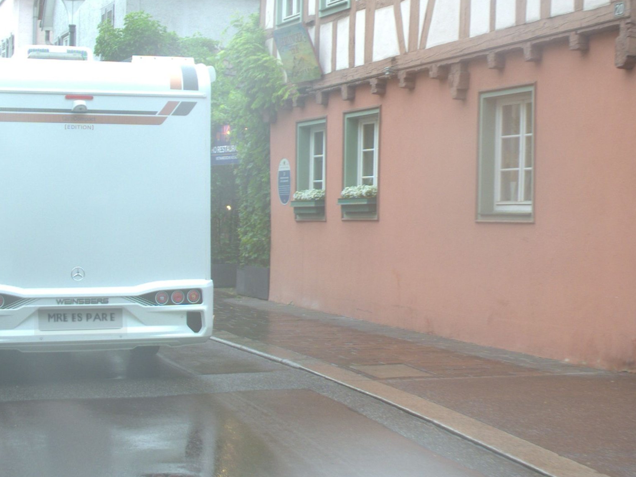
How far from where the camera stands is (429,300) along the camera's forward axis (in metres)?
15.8

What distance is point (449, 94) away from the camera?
15457 mm

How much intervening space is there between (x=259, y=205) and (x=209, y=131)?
9.86m

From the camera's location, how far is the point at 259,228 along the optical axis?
2102cm

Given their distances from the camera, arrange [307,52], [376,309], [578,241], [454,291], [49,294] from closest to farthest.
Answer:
[49,294] < [578,241] < [454,291] < [376,309] < [307,52]

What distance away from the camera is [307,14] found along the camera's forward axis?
19192 mm

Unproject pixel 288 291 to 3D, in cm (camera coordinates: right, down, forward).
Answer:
(-41, 73, 1999)

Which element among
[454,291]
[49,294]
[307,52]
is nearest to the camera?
[49,294]

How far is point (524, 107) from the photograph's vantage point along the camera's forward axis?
571 inches

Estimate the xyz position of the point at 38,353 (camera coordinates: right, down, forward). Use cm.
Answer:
(-216, 88, 1104)

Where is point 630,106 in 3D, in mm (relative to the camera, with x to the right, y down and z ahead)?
(2695, -1131, 12339)

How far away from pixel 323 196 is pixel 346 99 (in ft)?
4.37

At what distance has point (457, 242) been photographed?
15210 millimetres

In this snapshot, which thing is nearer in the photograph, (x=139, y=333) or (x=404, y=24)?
(x=139, y=333)

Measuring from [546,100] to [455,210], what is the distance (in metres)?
1.96

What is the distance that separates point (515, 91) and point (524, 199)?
1152 mm

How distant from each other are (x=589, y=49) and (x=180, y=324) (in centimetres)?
442

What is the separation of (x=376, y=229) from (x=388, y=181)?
1.95ft

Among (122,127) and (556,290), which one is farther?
(556,290)

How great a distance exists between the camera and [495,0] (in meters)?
14.3

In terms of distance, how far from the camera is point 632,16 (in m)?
12.1

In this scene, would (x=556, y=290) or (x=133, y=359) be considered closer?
(x=133, y=359)

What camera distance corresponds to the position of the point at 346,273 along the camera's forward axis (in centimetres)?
1810
